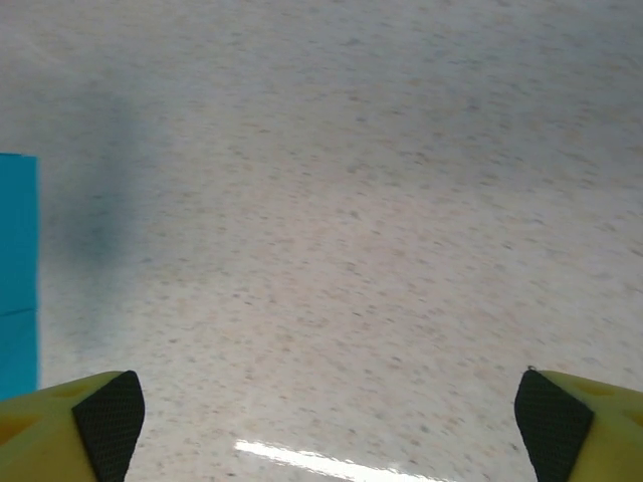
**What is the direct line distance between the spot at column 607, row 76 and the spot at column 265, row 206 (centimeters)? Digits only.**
23.1

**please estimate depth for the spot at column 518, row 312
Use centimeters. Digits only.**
22.8

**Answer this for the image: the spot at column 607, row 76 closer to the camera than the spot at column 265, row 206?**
yes

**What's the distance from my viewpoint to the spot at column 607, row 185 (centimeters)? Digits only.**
21.8

